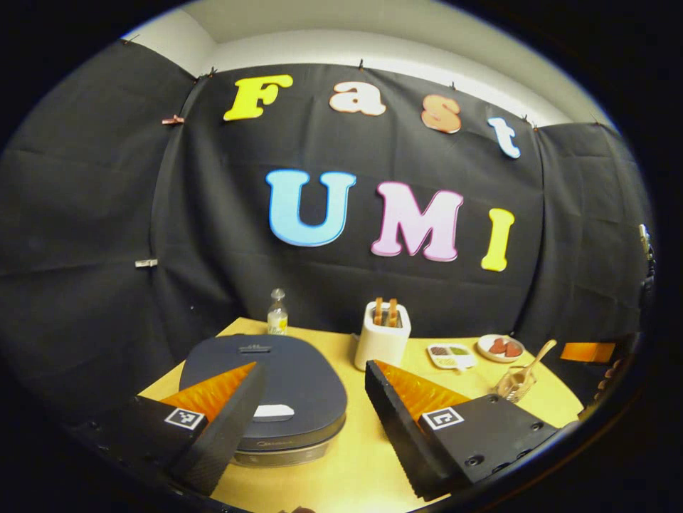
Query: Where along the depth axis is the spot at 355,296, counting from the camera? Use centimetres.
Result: around 84.6 centimetres
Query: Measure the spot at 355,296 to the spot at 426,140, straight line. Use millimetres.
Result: around 782 millimetres
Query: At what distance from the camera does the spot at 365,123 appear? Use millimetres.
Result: around 790 millimetres
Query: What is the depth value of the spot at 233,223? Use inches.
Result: around 31.1 inches
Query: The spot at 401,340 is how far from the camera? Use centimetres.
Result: around 53.9 centimetres
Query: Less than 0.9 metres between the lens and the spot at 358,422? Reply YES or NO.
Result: YES
